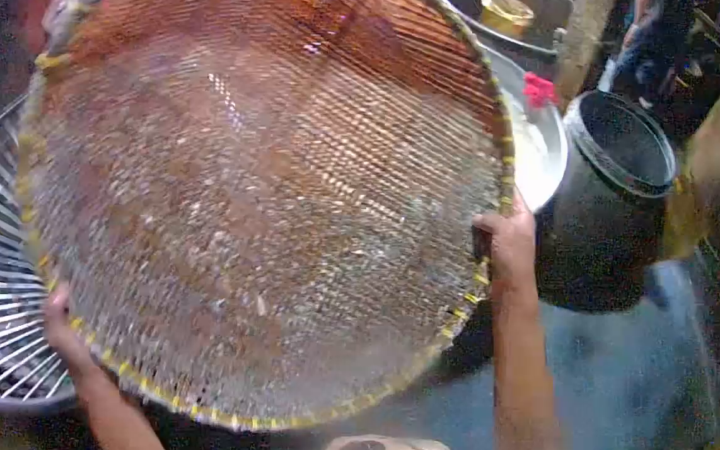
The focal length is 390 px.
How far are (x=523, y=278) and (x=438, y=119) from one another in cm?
21.7

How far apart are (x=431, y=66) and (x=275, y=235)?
284 millimetres

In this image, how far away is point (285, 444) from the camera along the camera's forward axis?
2.247 feet

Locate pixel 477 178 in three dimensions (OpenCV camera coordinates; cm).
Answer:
(14.5, -5.4, 45.8)

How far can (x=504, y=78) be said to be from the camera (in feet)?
3.692

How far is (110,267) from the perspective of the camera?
0.355 meters

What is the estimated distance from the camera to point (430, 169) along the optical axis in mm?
471

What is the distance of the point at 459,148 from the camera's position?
46.6cm

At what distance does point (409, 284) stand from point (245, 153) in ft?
0.832

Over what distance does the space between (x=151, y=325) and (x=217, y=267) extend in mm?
104

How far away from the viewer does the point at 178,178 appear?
1.359ft

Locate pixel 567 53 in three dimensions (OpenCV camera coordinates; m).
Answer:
(0.728, -0.552, 1.090)

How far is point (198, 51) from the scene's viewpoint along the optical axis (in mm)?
402

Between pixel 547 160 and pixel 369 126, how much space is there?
2.549ft

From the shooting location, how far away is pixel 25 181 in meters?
0.279

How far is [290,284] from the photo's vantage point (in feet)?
1.481

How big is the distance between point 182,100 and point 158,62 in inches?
2.26

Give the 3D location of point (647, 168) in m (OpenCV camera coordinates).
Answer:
(0.936, -0.153, 0.987)
